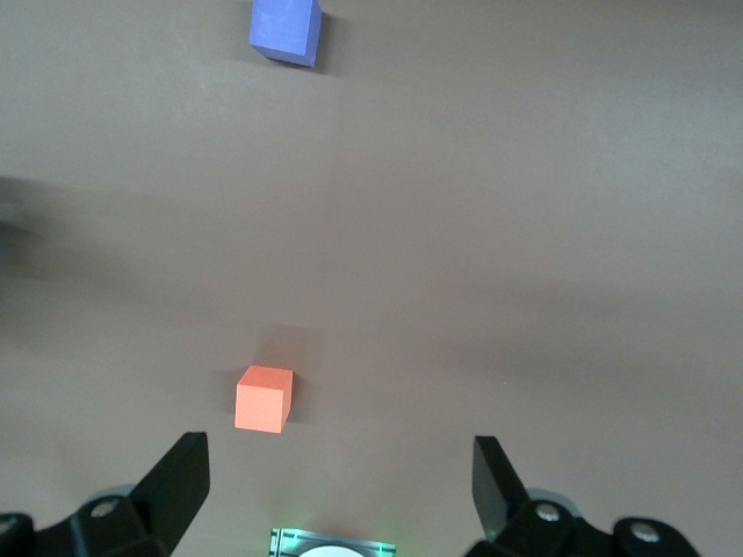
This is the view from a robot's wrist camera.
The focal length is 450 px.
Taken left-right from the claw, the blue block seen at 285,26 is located 3.1 inches left.
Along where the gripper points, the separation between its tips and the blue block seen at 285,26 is 13.0 inches.
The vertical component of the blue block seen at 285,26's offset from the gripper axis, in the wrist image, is 11.2 inches up.
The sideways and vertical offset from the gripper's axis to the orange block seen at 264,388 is 4.9 inches left and 4.9 inches down.
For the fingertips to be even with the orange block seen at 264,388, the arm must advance 15.6 inches.
